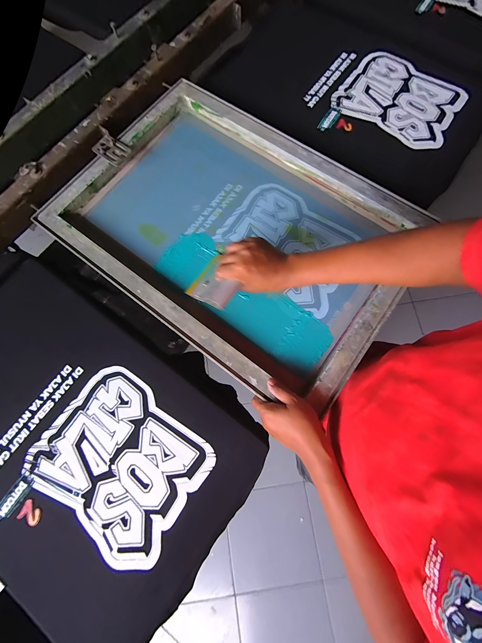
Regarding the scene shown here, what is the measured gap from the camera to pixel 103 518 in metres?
0.397

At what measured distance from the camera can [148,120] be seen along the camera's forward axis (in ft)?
1.843

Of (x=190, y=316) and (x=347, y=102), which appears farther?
(x=347, y=102)

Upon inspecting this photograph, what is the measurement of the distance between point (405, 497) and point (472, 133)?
2.506 feet

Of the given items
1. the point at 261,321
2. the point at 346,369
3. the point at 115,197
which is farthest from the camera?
the point at 115,197

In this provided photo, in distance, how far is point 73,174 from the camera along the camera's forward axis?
54.5 centimetres

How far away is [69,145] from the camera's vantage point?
1.745ft

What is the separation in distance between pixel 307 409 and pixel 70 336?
44.3cm

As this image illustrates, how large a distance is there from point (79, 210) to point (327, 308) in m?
0.556

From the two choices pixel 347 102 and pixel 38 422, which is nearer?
pixel 38 422

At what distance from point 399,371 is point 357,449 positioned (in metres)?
0.111

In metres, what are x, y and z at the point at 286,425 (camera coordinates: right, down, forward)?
(0.067, 0.156, 0.376)

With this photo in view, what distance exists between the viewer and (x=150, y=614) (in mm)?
380

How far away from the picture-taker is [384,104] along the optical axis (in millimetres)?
590

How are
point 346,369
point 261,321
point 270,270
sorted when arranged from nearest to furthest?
1. point 270,270
2. point 346,369
3. point 261,321

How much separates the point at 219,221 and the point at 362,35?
2.309 ft

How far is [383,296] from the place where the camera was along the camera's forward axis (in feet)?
1.470

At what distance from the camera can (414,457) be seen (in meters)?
0.251

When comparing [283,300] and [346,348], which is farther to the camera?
[283,300]

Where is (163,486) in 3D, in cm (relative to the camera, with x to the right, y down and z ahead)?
(-12.6, 26.6, 40.5)

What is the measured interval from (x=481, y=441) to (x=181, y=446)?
385mm

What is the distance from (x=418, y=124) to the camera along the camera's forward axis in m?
0.572

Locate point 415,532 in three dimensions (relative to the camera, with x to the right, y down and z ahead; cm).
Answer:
(16.1, 19.4, 23.1)
